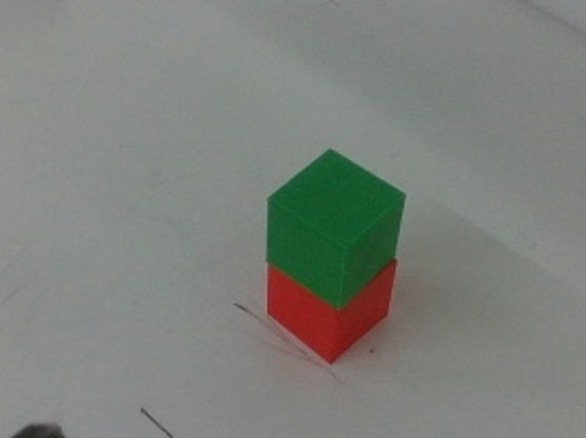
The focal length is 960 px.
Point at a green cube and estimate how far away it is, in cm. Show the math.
Pixel: (336, 208)
Edges: (278, 188), (386, 262)
Span in pixels = sqrt((386 - 278)^2 + (262 - 188)^2) = 131 px
Real span: about 6.8 cm
Depth = focal length * real span / span in pixels = 960 * 6.8 / 131 = 49.8 cm
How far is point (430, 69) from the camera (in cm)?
71.3
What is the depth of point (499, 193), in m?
0.631
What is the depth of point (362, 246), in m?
0.470
